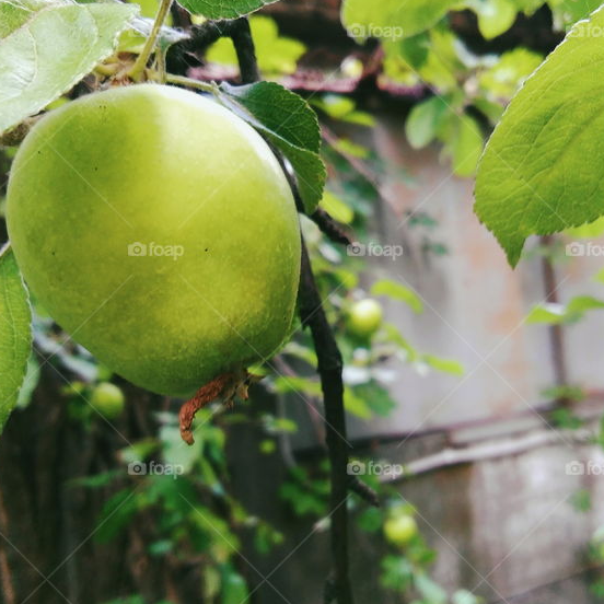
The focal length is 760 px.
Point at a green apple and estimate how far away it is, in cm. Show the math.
Location: (158, 235)
Edge pixels: (55, 111), (260, 360)
Apparent size = sqrt((260 - 55)**2 + (360 - 111)**2) = 323 px
Real size ~ 5.5 cm
Depth = focal length * real size / apparent size = 760 * 5.5 / 323 = 12.9 cm
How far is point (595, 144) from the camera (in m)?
0.136
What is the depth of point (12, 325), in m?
0.149
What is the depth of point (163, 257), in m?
0.125
